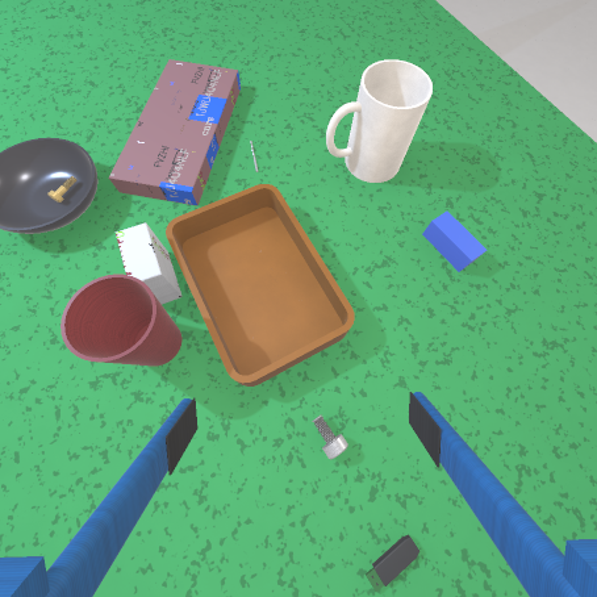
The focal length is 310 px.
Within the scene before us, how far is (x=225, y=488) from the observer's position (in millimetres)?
295

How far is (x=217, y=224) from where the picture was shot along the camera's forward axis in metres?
0.389

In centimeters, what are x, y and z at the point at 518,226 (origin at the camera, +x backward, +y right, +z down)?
(-40.7, 29.2, -9.5)

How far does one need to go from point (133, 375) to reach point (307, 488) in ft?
0.693

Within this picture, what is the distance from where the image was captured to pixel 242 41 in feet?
1.728

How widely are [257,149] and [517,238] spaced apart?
373 millimetres

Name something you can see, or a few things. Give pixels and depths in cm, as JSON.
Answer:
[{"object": "box", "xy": [149, 262], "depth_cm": 30.7}, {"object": "tray", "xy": [258, 283], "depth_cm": 36.7}, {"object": "block", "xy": [454, 241], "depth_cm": 36.2}, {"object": "bolt", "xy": [330, 439], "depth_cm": 29.7}, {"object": "cup", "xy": [119, 324], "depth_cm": 31.0}, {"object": "bowl", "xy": [29, 183], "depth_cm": 40.5}]

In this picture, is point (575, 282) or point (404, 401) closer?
point (404, 401)

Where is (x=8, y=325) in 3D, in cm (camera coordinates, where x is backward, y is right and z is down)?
(-34.6, -32.0, 2.9)

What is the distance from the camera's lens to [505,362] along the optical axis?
0.343m

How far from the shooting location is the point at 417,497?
295 mm

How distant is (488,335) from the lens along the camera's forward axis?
0.353 m

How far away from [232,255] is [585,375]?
42.4cm

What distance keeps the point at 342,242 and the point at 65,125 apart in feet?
1.429

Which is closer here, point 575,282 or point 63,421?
point 63,421

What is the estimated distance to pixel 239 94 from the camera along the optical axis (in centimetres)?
48.2

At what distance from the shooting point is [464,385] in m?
0.333
